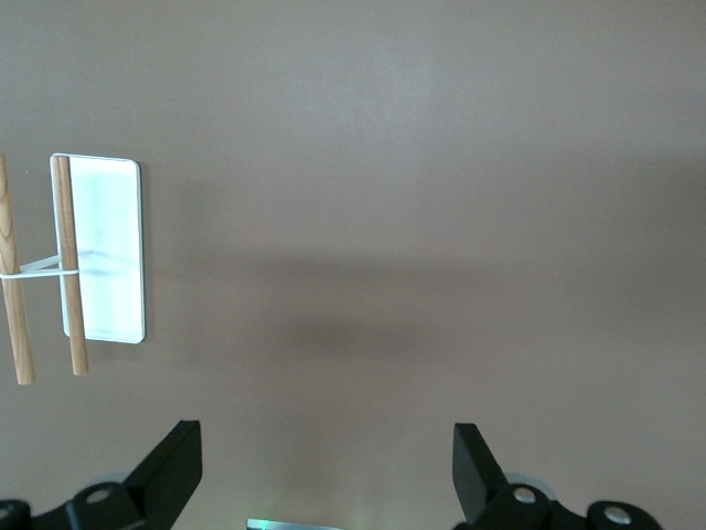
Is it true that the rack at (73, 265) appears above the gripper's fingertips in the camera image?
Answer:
Yes
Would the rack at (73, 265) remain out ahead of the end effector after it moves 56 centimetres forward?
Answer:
No
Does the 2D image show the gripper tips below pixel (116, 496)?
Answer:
No
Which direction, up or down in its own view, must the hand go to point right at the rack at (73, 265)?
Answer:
Up
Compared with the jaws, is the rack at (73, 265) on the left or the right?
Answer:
Left
